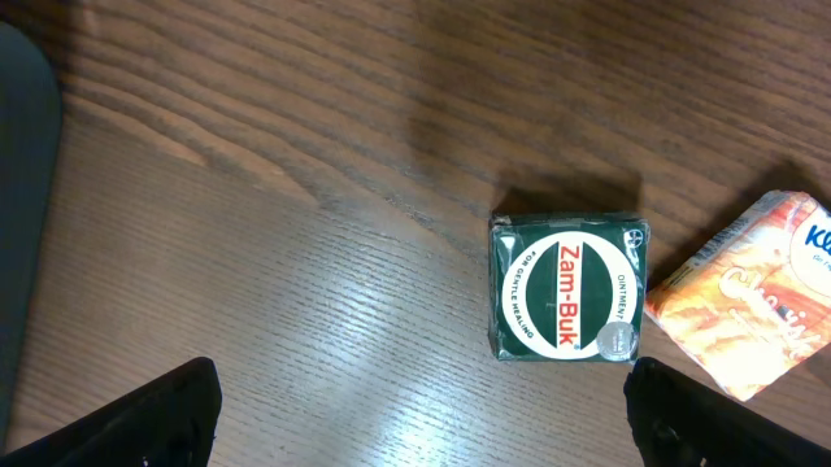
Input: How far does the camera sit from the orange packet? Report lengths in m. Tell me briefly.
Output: Estimated at 0.166 metres.
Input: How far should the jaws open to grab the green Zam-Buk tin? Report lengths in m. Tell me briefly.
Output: 0.062 metres, roughly.
